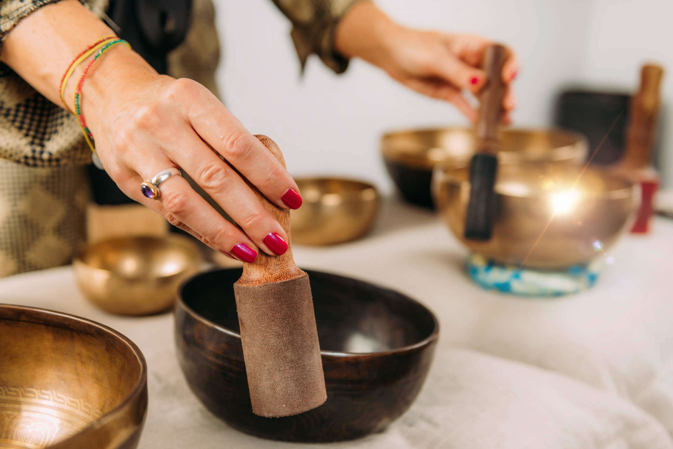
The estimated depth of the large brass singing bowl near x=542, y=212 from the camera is 708 millimeters.
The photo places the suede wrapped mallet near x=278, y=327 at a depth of 443 millimeters.
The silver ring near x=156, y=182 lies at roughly 461 millimeters from the camera.
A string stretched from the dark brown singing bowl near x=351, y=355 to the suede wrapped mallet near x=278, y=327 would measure 55 millimeters.
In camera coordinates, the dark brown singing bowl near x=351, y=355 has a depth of 475 millimeters.
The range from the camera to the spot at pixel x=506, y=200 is 720 millimeters.
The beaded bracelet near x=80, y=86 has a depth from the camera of 505 millimeters.
